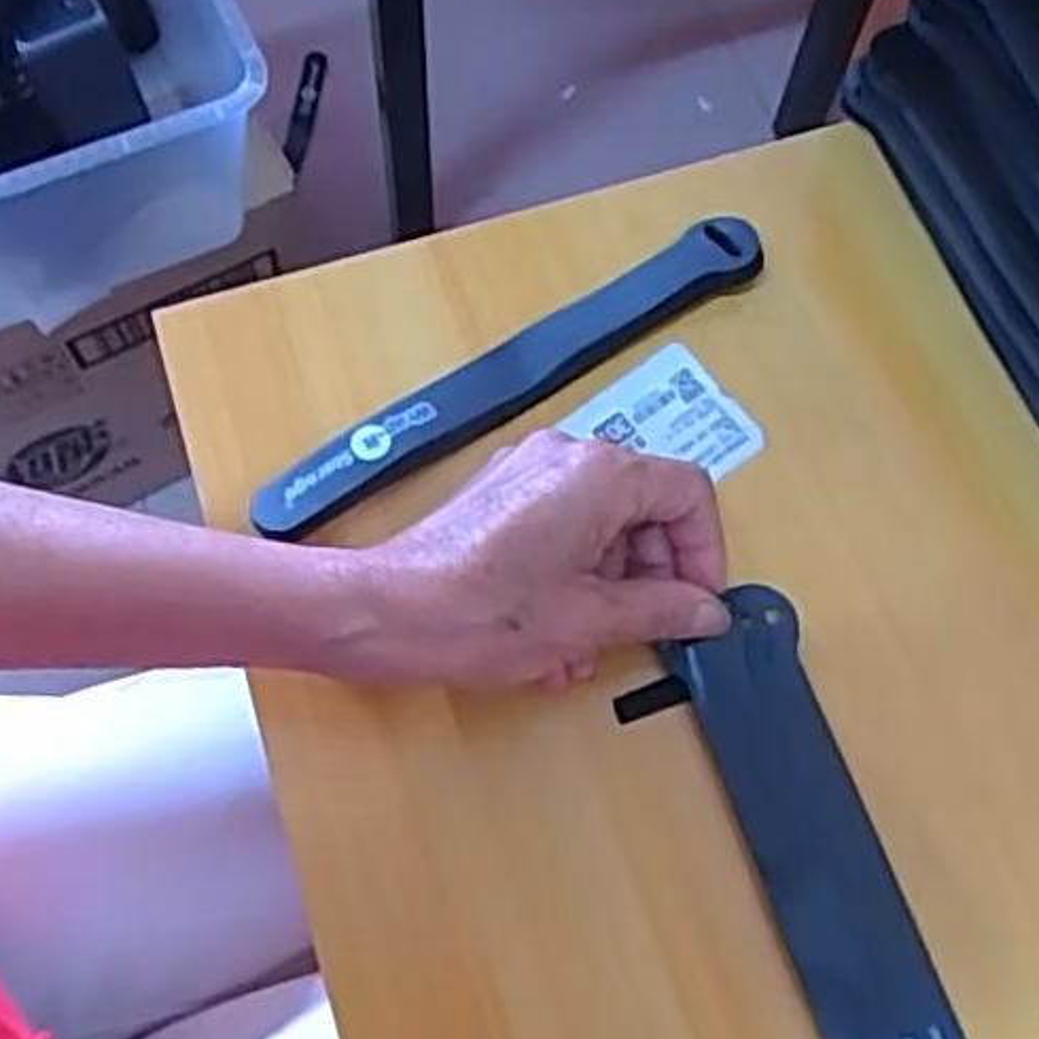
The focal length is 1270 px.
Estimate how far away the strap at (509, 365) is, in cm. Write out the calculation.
Endpoints: (250, 524), (758, 236)
True span: about 19.9 cm
Span in the image = sqrt((758 - 250)^2 + (524 - 236)^2) = 584 px
Depth = focal length * true span / span in the image = 1270 * 19.9 / 584 = 43.3 cm
